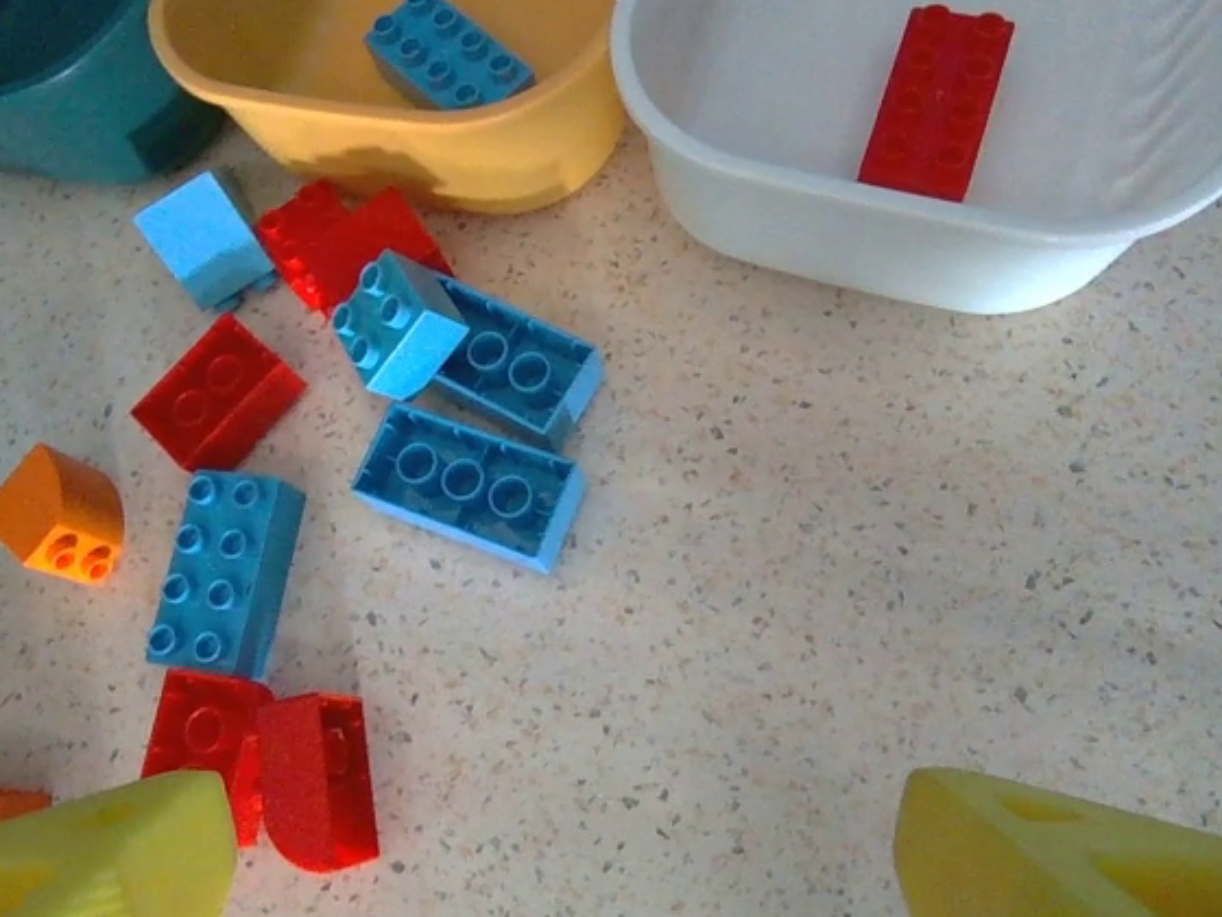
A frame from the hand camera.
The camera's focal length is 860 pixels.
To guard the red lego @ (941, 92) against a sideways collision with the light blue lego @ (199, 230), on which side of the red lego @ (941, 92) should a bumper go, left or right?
left
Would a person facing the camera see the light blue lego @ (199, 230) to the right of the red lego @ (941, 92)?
yes
